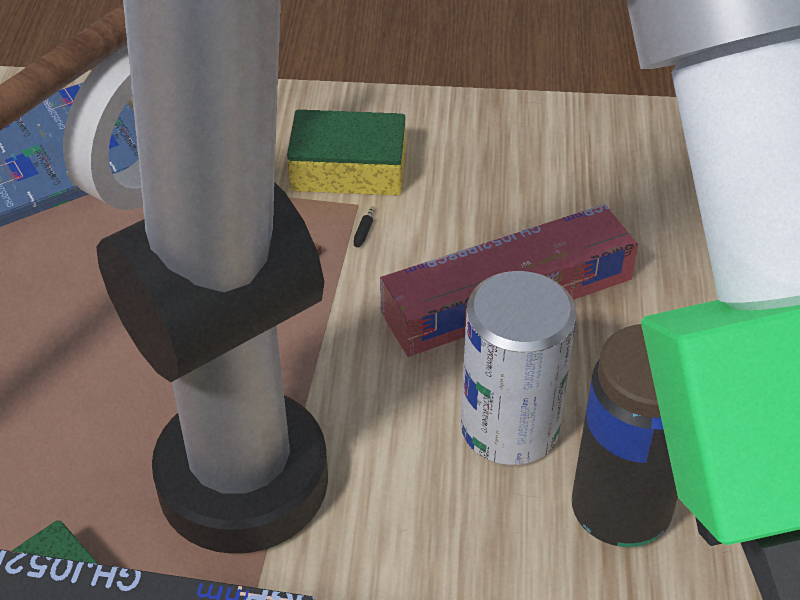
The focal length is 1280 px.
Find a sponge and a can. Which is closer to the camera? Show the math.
Sponge: pixel (347, 152), depth ≈ 99.5 cm
Can: pixel (516, 366), depth ≈ 76.3 cm
Compare the depths: 76.3 < 99.5
Closer to the camera: can
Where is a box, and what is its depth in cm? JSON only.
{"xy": [546, 249], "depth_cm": 92.3}
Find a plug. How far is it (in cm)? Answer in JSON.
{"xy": [363, 228], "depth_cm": 98.0}
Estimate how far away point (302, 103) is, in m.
1.097
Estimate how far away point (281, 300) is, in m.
0.670
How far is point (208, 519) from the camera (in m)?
0.772
